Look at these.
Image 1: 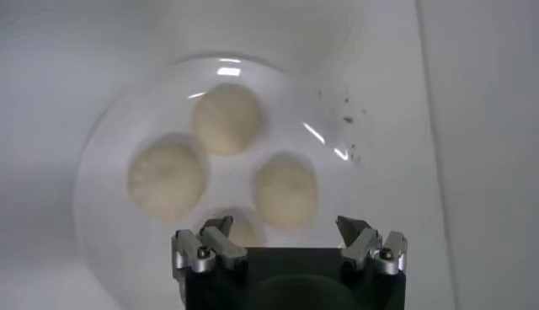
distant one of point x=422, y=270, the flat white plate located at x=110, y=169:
point x=422, y=270
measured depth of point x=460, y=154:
395 millimeters
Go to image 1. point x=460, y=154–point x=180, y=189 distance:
386 millimeters
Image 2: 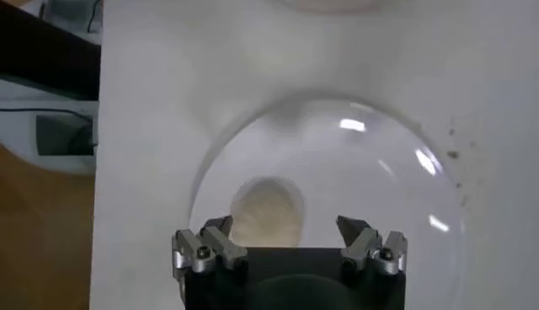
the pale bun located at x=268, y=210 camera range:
327 millimeters
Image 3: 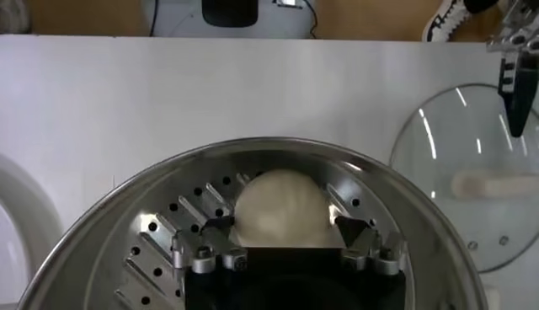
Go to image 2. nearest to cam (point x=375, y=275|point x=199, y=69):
point x=375, y=275
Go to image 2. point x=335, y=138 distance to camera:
337 millimeters
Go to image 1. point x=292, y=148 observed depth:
349 millimeters
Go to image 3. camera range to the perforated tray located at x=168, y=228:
229 millimeters
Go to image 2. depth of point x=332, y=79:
350 millimeters
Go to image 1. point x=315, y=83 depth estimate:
370 millimeters
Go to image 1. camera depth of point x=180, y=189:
312 millimeters
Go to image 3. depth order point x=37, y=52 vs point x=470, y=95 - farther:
point x=470, y=95
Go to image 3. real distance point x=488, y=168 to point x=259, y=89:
371 millimeters
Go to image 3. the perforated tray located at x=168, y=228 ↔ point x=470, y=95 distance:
456 millimeters
